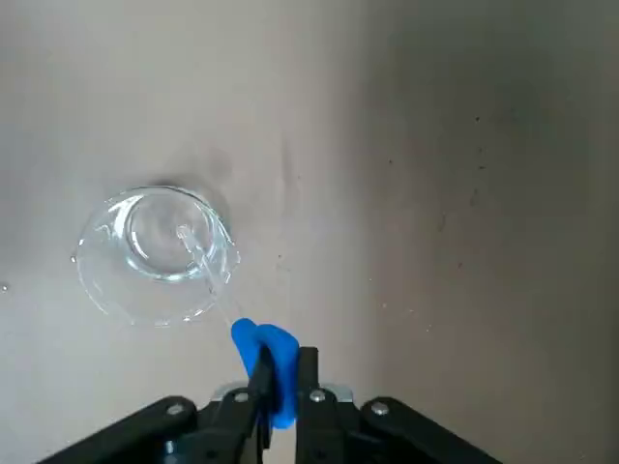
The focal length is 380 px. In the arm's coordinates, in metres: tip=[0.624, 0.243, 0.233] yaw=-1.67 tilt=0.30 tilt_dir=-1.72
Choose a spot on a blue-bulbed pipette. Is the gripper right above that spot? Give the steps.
Blue-bulbed pipette: at (262, 340)
Where the gripper would land: (235, 260)
Error right in the image ≈ -0.011 m (measured in the arm's xy plane; from this camera angle, the point appears right of the landing spot)
Error up in the image ≈ 0.012 m (measured in the arm's xy plane; from this camera angle, the point appears below the landing spot)
Image right, in the arm's axes = (cos(yaw), sin(yaw)) = (cos(-1.67), sin(-1.67)) = (-0.099, -0.995)
Image up, in the arm's axes = (-sin(yaw), cos(yaw)) = (0.995, -0.099)
Move = error right × image right + error up × image up = -0.011 × (-0.099, -0.995) + 0.012 × (0.995, -0.099) = (0.013, 0.010) m
Goal = tip + move = (0.624, 0.243) + (0.013, 0.010) = (0.637, 0.253) m
Distance to move = √(0.013² + 0.010²) = 0.016 m
Lined up (within 0.02 m)? 0.016 < 0.02, so yes
